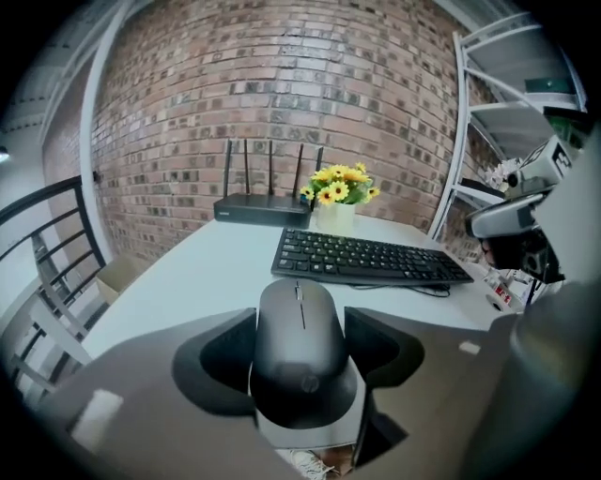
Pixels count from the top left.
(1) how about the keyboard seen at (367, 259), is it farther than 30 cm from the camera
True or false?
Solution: False.
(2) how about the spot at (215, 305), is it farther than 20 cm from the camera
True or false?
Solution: False.
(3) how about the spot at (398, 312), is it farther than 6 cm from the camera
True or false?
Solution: True.
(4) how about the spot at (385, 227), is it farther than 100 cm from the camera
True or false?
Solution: False.
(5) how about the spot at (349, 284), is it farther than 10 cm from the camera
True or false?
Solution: True.
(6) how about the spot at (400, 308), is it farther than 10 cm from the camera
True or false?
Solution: True.
